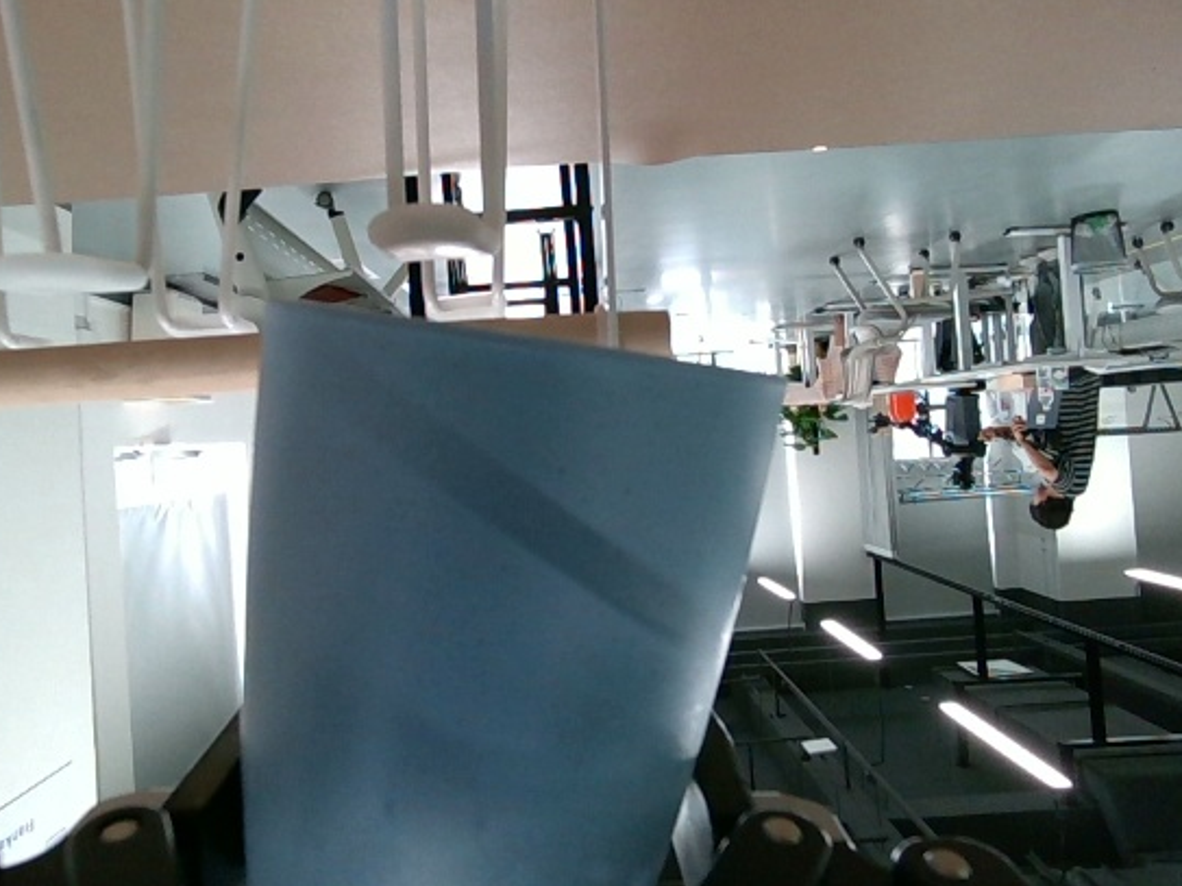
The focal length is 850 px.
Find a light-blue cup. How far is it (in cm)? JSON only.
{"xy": [503, 532], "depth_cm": 10.6}
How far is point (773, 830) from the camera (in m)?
0.108
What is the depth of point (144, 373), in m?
0.189
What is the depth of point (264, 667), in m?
0.122
